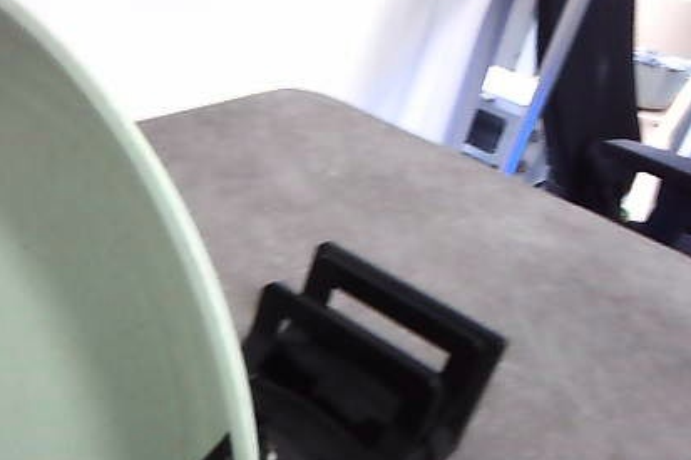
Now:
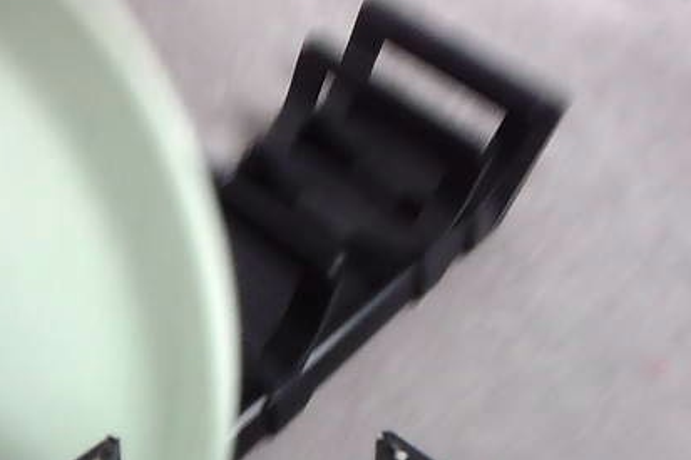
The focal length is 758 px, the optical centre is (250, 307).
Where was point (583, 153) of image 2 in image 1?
[531, 375]
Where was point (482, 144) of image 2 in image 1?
[434, 373]
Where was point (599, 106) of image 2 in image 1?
[542, 330]
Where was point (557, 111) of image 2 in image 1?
[500, 346]
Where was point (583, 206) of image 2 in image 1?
[535, 428]
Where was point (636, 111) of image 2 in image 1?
[576, 335]
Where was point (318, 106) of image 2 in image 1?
[279, 336]
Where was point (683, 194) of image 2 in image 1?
[629, 415]
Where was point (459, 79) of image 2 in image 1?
[408, 316]
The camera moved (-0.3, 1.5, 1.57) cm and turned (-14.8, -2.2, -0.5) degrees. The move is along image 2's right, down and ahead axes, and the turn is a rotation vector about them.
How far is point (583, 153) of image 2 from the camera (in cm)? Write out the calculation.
In image 1: (531, 375)
Lens distortion: small
With the camera's turn undone = (531, 375) rotated by (14.8, 2.2, 0.5) degrees = (568, 180)
Parallax in y = 180 - 153 = 27 px
Pixels from centre = 180 - 307 = -127 px
Depth = (focal length · move down - pixels from centre · move ahead) / parallax = (758 · 1.5 - (-127) · 1.57) / 27 = (1137 - (-199.39)) / 27 = 1336.39 / 27 = 49.5 cm
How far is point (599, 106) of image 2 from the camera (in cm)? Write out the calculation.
In image 1: (542, 330)
Lens distortion: small
With the camera's turn undone = (542, 330) rotated by (14.8, 2.2, 0.5) degrees = (585, 133)
Parallax in y = 133 - 106 = 27 px
Pixels from centre = 133 - 307 = -174 px
Depth = (focal length · move down - pixels from centre · move ahead) / parallax = (758 · 1.5 - (-174) · 1.57) / 27 = (1137 - (-273.18)) / 27 = 1410.18 / 27 = 52.2 cm
